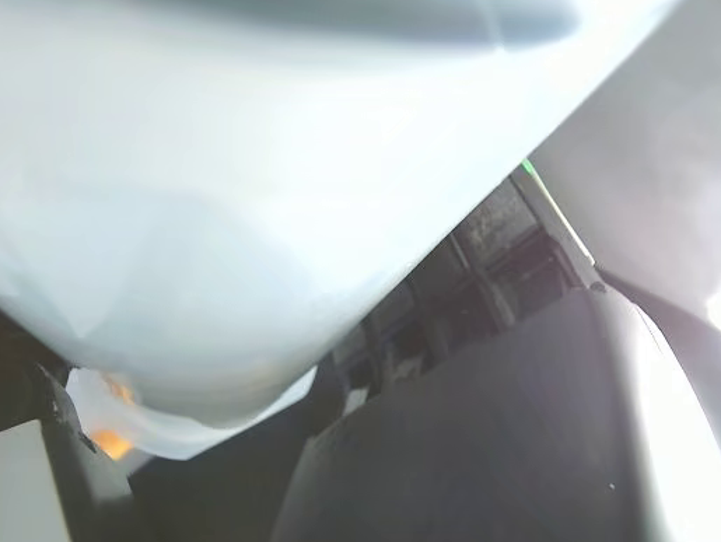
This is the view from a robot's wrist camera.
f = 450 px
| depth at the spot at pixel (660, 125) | 34 centimetres. |
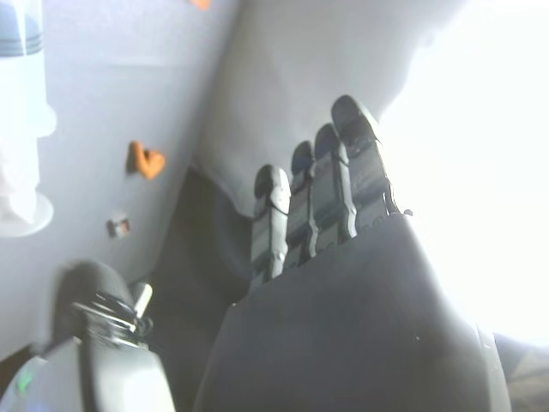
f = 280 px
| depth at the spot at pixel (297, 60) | 44 centimetres. |
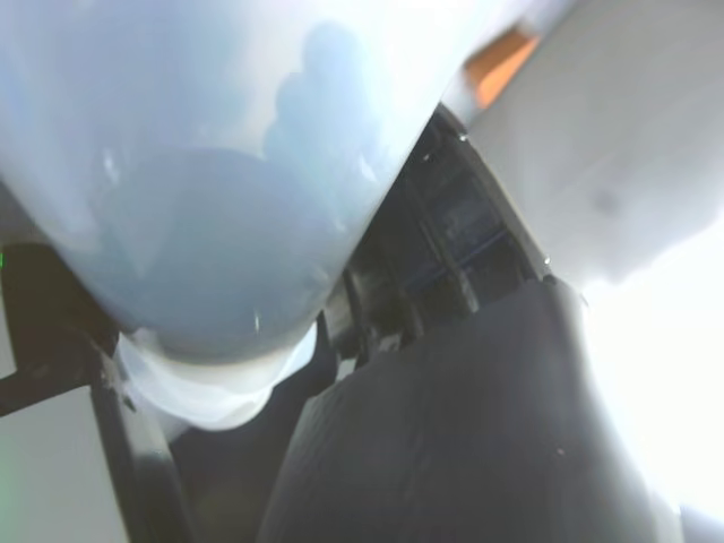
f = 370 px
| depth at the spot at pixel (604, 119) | 35 centimetres. |
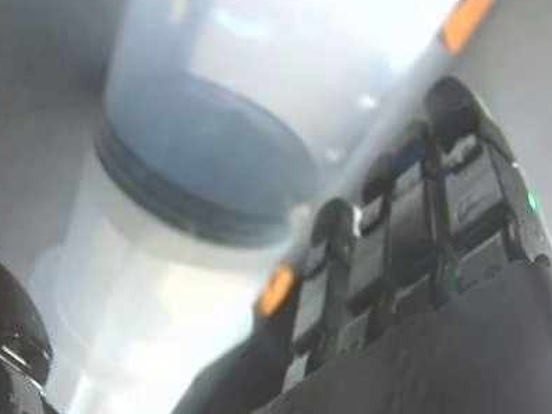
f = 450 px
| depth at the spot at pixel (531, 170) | 41 centimetres. |
